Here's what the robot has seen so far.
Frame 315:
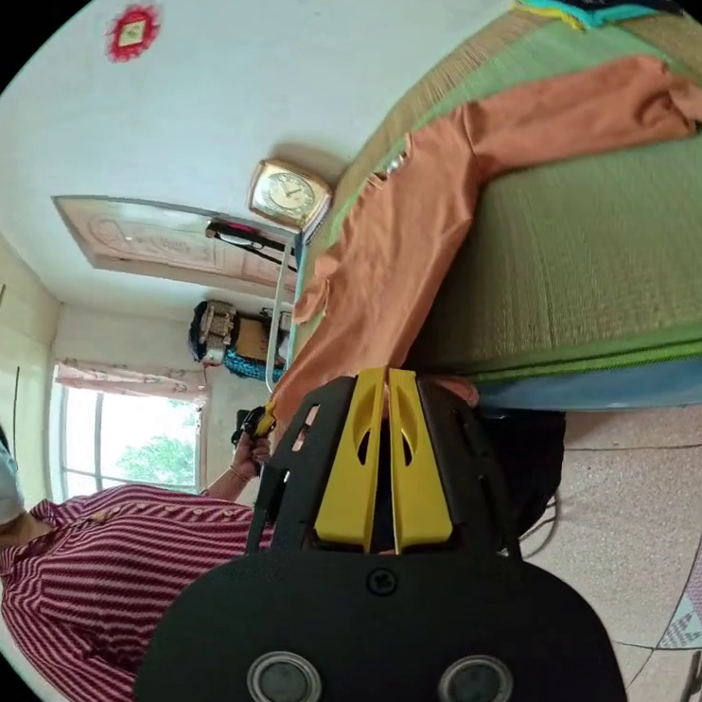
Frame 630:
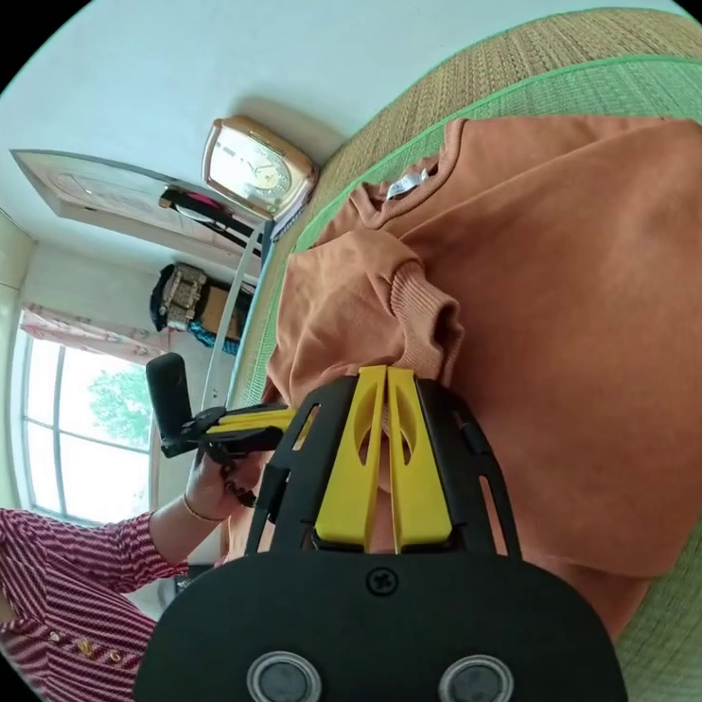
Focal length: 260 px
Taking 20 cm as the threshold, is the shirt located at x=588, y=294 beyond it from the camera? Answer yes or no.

No.

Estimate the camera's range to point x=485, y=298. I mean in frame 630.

About 14.6 cm.

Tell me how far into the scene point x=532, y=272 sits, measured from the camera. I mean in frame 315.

About 24.9 cm.

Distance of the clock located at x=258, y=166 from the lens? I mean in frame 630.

About 70.1 cm.

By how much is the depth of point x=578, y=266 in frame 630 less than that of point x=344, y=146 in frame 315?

79.9 cm.

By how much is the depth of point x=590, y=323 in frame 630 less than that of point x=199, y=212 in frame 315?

116.8 cm.

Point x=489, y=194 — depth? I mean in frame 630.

About 15.1 cm.

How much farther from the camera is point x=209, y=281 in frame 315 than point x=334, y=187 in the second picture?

157.9 cm.

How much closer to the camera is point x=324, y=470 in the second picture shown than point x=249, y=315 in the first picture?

264.5 cm.

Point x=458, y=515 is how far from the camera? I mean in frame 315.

About 5.6 cm.

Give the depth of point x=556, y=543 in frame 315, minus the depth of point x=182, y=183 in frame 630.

-40.2 cm.

